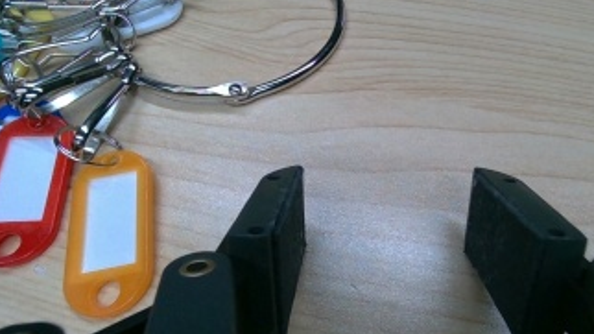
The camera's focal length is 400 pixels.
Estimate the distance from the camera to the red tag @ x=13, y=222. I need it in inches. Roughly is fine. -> 4 in
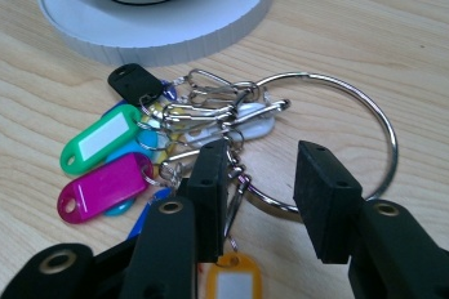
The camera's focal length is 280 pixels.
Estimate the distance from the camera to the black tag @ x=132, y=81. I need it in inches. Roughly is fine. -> 6 in
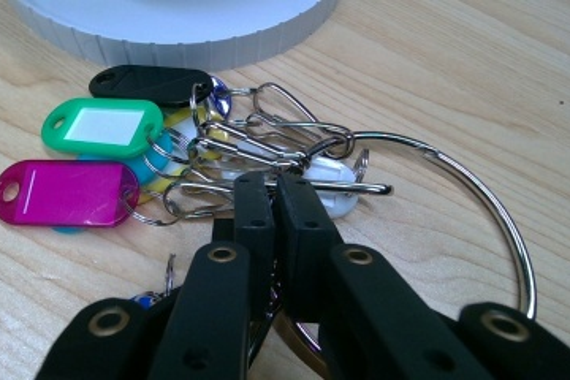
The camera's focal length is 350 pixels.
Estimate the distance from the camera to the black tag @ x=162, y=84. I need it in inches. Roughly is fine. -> 5 in
